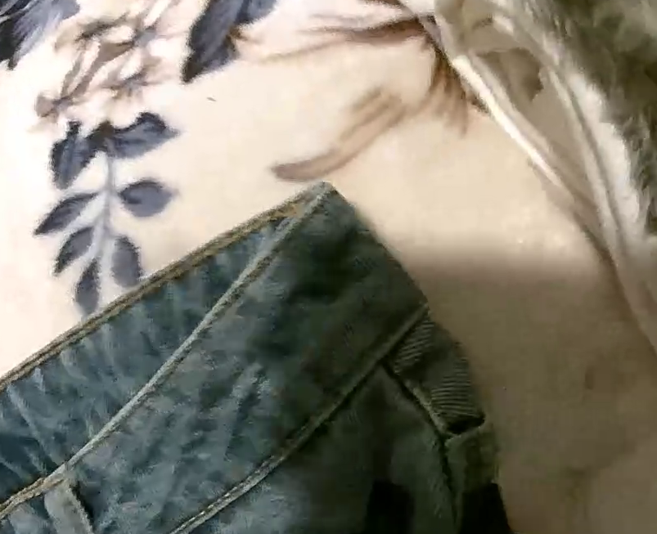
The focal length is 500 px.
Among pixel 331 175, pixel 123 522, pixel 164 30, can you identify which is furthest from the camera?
pixel 164 30

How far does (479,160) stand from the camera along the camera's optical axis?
16.1 cm

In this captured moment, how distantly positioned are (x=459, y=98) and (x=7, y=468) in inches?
8.06

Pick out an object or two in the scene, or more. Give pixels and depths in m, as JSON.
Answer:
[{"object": "pants", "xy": [200, 432], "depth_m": 0.137}, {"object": "flowered blanket", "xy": [117, 82], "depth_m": 0.189}]

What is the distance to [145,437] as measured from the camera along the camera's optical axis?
0.14 metres

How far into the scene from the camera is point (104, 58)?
0.638 feet

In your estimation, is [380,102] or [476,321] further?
[380,102]

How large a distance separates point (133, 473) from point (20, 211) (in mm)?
120

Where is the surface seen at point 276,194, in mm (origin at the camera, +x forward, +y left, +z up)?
(167, 18, 24)

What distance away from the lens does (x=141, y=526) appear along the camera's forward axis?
13.1cm

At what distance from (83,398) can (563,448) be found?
0.500 feet

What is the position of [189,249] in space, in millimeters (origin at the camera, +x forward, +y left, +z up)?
(166, 47, 7)

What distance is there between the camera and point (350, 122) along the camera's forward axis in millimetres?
170

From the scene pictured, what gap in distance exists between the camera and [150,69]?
18.8 centimetres

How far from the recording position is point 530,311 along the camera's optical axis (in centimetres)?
14.6

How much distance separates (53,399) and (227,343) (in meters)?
0.07

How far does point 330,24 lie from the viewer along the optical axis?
0.18 m
